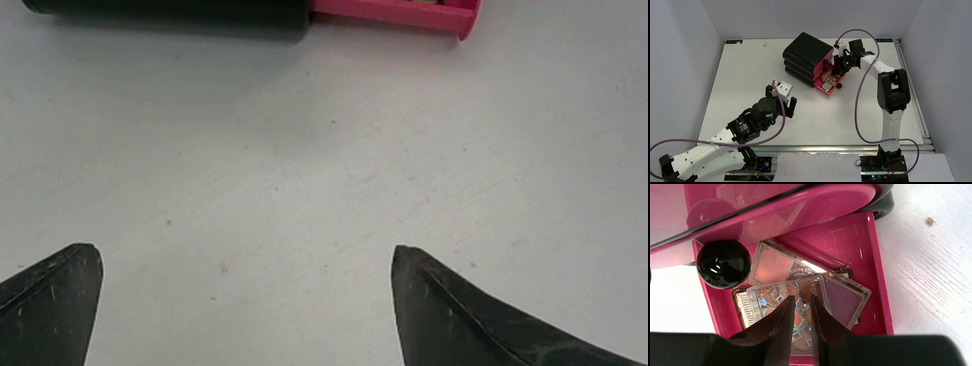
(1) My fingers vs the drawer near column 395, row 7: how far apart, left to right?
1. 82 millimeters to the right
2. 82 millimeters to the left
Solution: 1
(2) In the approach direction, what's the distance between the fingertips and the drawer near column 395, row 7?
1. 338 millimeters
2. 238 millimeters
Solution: 2
